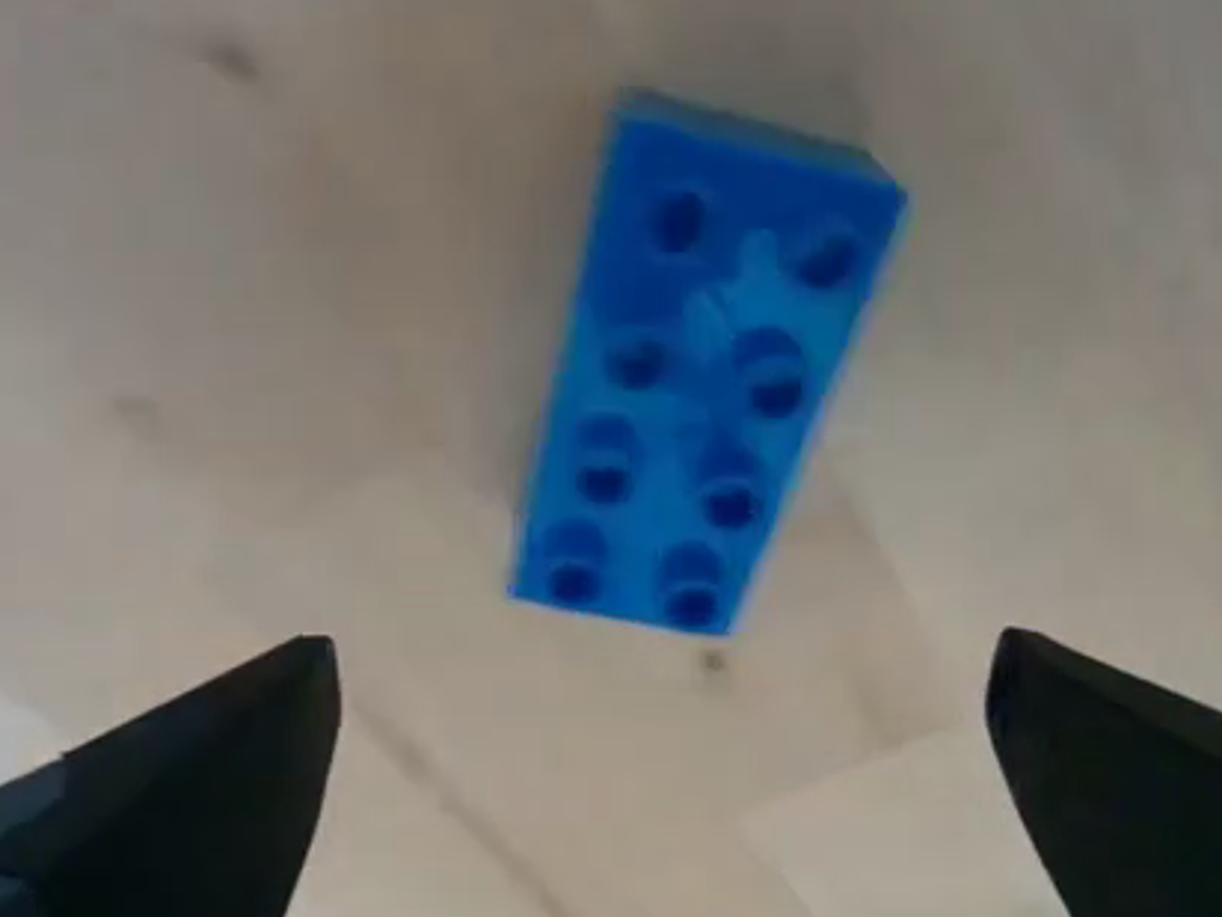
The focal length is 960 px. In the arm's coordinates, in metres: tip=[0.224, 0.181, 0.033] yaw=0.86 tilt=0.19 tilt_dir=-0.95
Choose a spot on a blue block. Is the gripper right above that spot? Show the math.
Blue block: pixel (707, 354)
Going straight down, the gripper lands at: (677, 537)
Offset right in the picture ≈ 0.003 m
Offset up in the picture ≈ 0.029 m
Picture right, in the arm's axes = (cos(yaw), sin(yaw)) = (cos(0.86), sin(0.86)) = (0.652, 0.758)
Picture up, in the arm's axes = (-sin(yaw), cos(yaw)) = (-0.758, 0.652)
Move = offset right · picture right + offset up · picture up = 0.003 · (0.652, 0.758) + 0.029 · (-0.758, 0.652) = (-0.020, 0.021) m
Target = tip + move = (0.224, 0.181) + (-0.020, 0.021) = (0.204, 0.202) m
Length of the move = √((-0.020)² + 0.021²) = 0.029 m
Lined up (within 0.02 m)? 0.029 ≥ 0.02, so no
